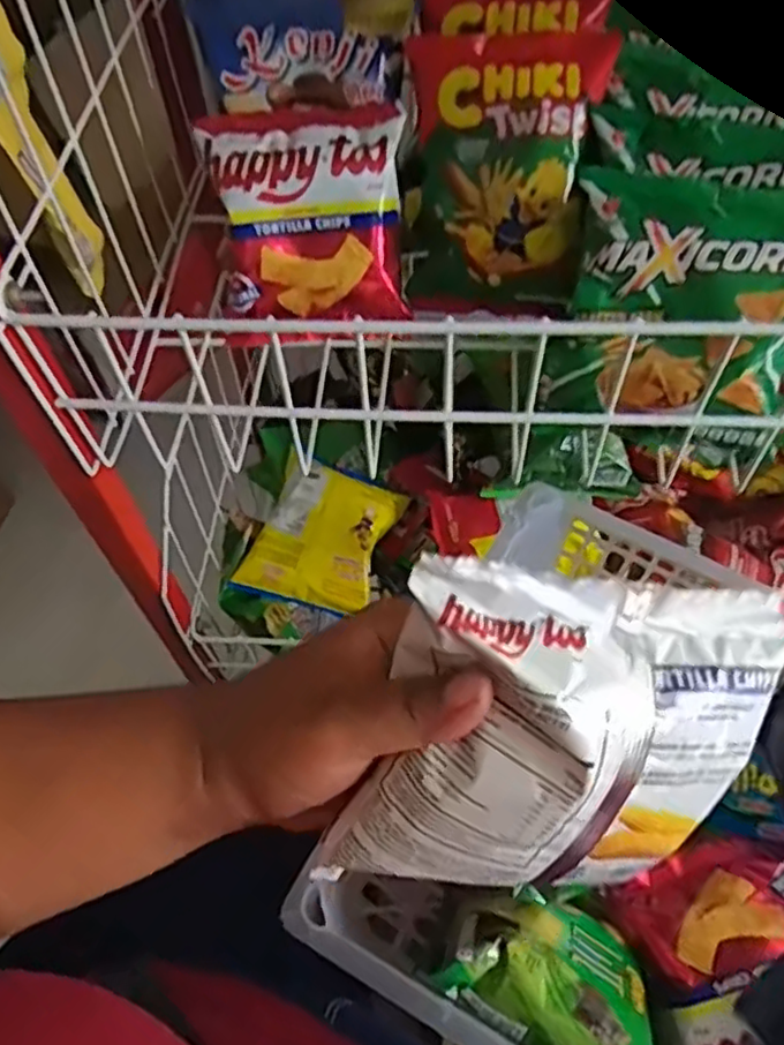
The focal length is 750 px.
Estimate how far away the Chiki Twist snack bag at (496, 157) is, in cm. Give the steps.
Edges: (512, 34), (512, 316)
True size ≈ 17.6 cm
Apparent size = 316 − 34 = 282 px
Depth = focal length × true size ÷ apparent size = 750 × 17.6 ÷ 282 = 46.8 cm
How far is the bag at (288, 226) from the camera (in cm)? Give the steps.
Edges: (193, 130), (402, 130)
True size ≈ 13.0 cm
Apparent size = 402 − 193 = 209 px
Depth = focal length × true size ÷ apparent size = 750 × 13.0 ÷ 209 = 46.7 cm
